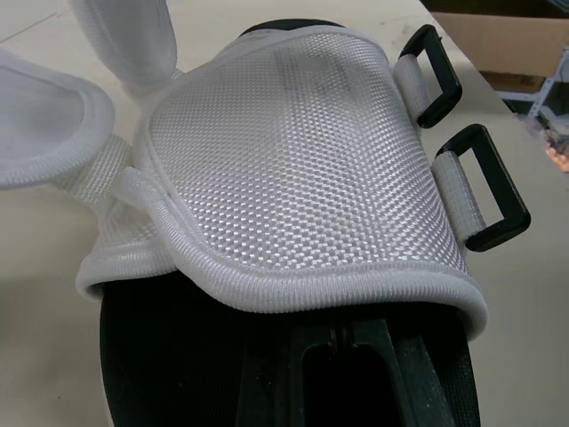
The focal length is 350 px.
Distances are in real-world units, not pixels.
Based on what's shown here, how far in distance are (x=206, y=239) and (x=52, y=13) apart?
408mm

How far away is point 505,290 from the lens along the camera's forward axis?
0.124m

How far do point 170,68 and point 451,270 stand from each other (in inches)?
4.19

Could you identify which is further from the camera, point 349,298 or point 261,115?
point 261,115

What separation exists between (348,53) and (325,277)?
0.066 metres

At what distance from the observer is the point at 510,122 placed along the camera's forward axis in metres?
0.206

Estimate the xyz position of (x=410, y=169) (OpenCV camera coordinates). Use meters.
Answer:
(0.029, -0.010, 0.083)

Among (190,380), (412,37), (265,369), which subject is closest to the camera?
(265,369)

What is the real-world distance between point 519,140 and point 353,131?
159mm

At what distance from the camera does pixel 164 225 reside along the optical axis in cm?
7.2

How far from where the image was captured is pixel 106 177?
9.1 centimetres

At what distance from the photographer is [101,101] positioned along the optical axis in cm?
9.6

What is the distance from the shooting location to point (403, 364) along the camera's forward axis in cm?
6.0

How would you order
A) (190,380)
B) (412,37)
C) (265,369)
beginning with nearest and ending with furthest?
1. (265,369)
2. (190,380)
3. (412,37)

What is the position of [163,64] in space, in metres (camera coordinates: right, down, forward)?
(-0.041, -0.050, 0.117)

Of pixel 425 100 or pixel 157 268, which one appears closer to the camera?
pixel 157 268

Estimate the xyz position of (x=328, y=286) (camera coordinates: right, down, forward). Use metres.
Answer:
(0.008, 0.013, 0.061)

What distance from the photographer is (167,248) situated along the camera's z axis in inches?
2.85

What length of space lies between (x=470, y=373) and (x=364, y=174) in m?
0.049

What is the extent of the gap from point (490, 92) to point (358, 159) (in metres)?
0.208

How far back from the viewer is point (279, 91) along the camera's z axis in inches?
3.52

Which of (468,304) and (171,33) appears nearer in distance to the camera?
(468,304)

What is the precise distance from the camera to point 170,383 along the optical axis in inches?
3.22
